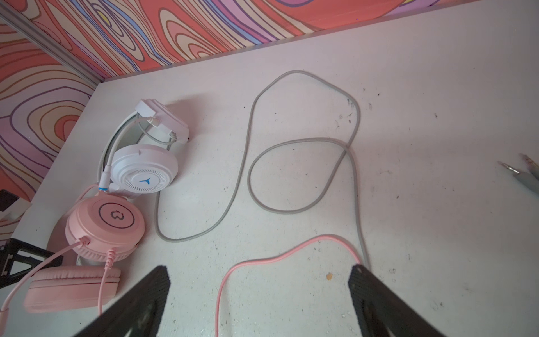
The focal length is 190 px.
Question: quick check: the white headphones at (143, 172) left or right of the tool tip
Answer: left

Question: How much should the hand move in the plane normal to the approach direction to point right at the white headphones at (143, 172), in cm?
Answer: left: 17.6 centimeters and down: 5.0 centimeters

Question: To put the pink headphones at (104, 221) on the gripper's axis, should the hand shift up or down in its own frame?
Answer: down

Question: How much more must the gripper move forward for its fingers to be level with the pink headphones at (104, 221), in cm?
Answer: approximately 15.8 centimeters

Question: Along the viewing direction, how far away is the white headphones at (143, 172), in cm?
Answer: approximately 29.4 centimeters

